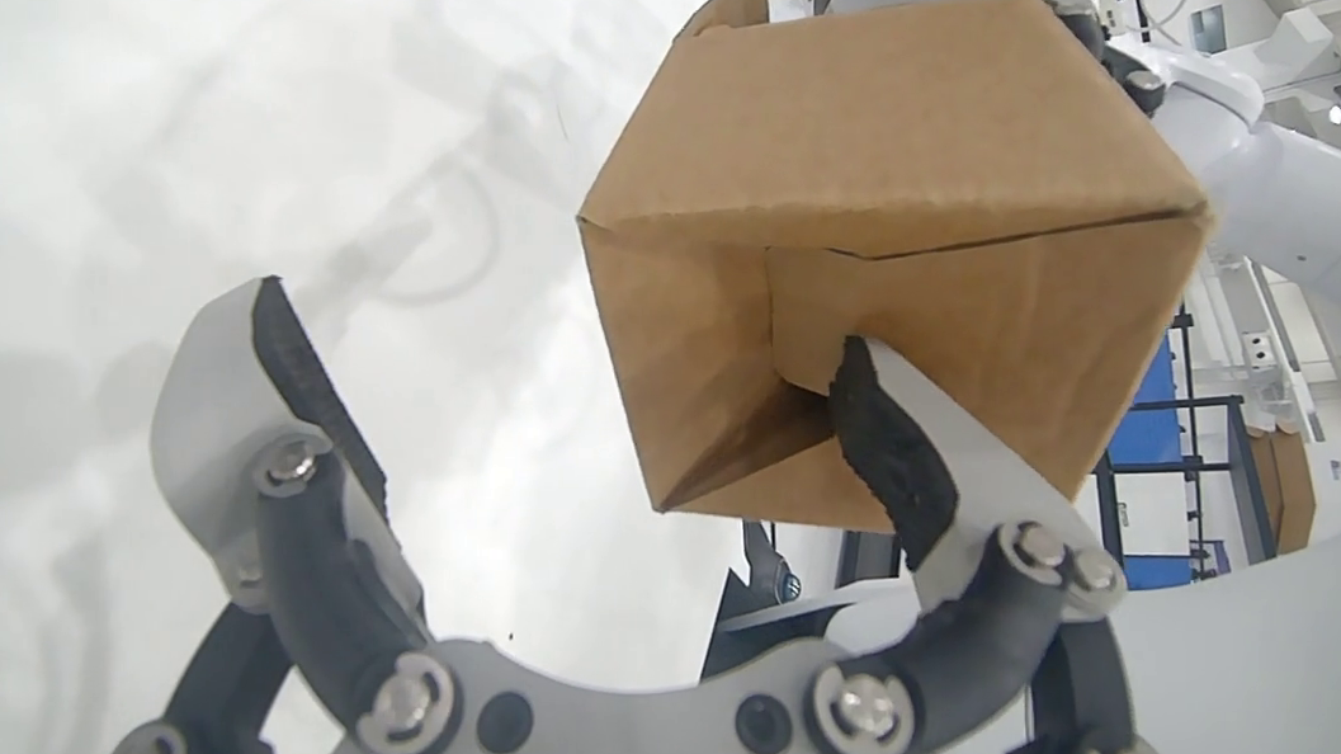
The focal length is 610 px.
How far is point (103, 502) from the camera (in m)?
0.16
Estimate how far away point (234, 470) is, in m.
0.08
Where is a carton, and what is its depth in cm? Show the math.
Pixel: (939, 180)
Endpoints: (579, 224), (1183, 287)
Span in the image = √((1183 − 579)² + (287 − 224)²) = 607 px
True span ≈ 8.2 cm
Depth = focal length × true span / span in the image = 610 × 8.2 / 607 = 8.2 cm
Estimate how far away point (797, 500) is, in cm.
13.3
